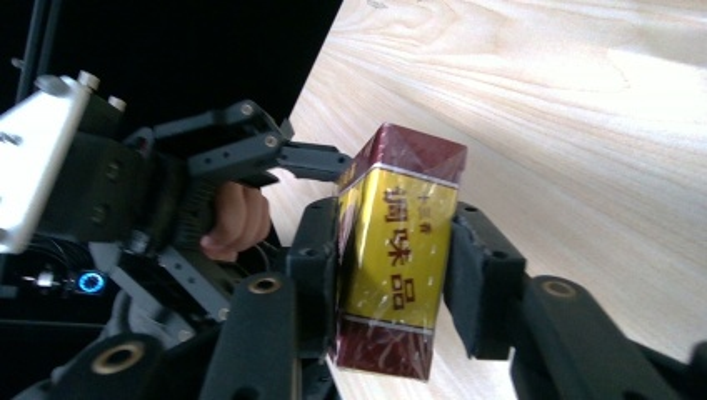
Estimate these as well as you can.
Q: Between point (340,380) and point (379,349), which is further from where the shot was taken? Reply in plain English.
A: I'd go with point (340,380).
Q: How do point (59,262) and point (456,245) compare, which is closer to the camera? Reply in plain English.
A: Point (456,245) is closest.
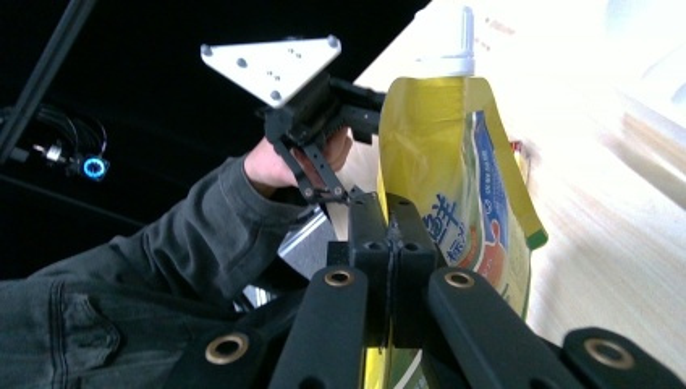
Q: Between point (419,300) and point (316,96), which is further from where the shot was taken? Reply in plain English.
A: I'd go with point (316,96).
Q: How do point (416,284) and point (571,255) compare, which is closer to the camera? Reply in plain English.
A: Point (416,284) is closest.
